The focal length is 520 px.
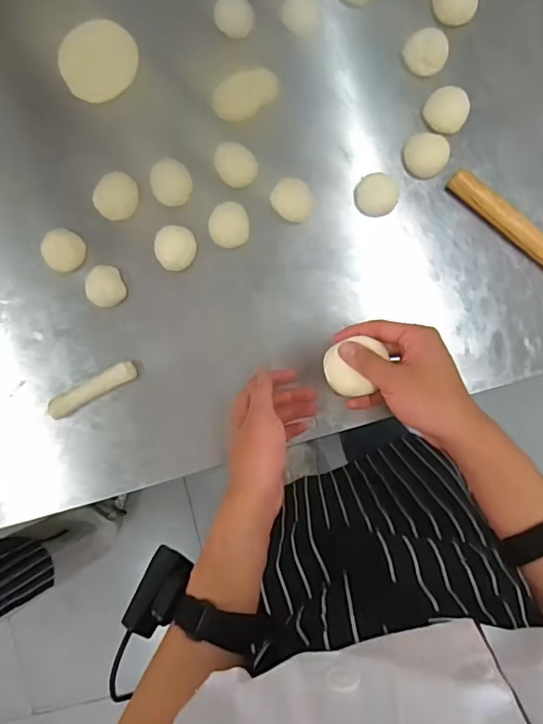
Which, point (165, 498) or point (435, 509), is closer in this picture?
point (435, 509)

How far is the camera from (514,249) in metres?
0.622

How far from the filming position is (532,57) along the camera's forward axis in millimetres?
587

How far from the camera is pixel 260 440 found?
45.8 centimetres

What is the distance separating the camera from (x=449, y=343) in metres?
0.649

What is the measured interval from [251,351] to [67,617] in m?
1.412

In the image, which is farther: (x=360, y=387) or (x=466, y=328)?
(x=466, y=328)

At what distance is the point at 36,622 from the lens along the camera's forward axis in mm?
1564

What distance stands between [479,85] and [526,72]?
0.051m

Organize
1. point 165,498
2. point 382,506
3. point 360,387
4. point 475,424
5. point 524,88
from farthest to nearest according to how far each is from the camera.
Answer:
1. point 165,498
2. point 382,506
3. point 524,88
4. point 360,387
5. point 475,424

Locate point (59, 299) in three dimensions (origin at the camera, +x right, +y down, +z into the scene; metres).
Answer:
(-0.269, -0.079, 0.657)

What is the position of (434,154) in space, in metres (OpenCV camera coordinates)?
(0.188, -0.239, 0.597)

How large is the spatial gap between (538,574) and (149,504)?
4.027 ft

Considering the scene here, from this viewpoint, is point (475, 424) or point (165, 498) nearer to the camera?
point (475, 424)

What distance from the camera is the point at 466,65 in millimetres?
602

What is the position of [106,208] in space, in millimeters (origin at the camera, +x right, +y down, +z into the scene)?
(-199, -185, 627)

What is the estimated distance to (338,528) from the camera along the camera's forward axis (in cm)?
64.0

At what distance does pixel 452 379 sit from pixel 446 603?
0.192 meters

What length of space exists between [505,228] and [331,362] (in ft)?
0.988

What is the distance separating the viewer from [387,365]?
463mm

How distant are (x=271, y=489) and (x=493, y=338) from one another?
14.25 inches

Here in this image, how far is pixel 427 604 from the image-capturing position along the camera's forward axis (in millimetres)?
440

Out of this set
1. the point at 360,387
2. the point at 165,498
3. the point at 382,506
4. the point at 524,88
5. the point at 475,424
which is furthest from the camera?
the point at 165,498
